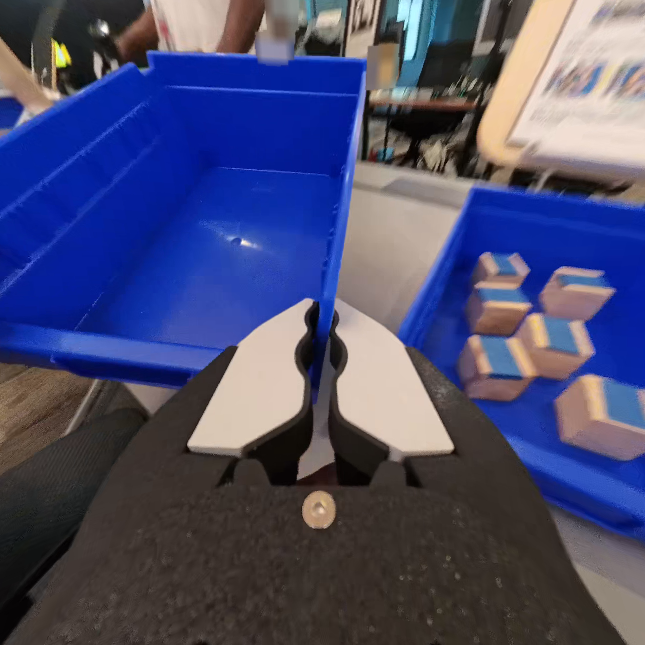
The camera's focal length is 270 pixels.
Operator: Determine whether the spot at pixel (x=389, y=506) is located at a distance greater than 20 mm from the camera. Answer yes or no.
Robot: yes
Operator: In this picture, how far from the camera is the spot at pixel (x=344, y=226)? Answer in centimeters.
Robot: approx. 13.3 cm
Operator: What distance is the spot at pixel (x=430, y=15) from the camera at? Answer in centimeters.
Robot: approx. 419.0 cm
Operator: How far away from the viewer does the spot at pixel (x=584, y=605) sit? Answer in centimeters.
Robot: approx. 4.2 cm
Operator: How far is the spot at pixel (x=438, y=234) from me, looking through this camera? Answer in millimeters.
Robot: approx. 459 mm
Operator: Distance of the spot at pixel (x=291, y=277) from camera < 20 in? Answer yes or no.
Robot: yes
